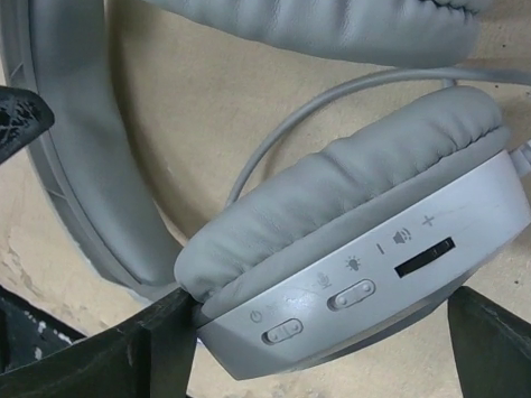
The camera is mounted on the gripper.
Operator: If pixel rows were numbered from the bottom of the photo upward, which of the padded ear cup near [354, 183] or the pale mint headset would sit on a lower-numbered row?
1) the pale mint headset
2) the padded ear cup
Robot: 2)
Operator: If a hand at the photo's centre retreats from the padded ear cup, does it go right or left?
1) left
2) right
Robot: 1)
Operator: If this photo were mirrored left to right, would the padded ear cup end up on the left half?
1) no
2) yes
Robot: 2)
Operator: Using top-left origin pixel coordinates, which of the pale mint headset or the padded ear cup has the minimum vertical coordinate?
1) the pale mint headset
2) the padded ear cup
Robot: 1)
